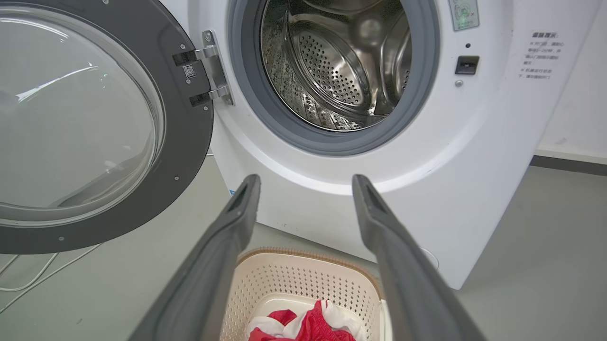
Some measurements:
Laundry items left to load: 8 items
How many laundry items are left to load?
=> There are 8 items left to load.
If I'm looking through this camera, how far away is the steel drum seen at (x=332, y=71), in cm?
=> 75.3 cm
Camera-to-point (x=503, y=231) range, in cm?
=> 62.7 cm
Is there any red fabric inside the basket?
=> Yes, there is red fabric inside the basket.
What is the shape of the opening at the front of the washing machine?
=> The opening is round.
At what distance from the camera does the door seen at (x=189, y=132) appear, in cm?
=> 45.9 cm
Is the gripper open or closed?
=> The gripper is open.
